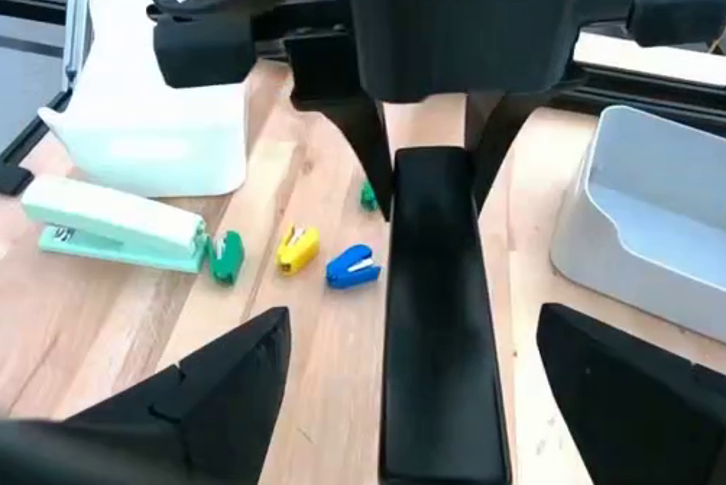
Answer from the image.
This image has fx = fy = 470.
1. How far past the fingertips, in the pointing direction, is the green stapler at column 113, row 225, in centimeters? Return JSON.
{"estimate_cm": 20.1}
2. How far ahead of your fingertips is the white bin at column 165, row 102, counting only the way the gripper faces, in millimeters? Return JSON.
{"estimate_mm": 258}
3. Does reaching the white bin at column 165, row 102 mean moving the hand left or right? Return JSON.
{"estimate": "left"}
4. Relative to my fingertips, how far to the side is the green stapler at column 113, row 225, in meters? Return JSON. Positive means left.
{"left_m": 0.182}
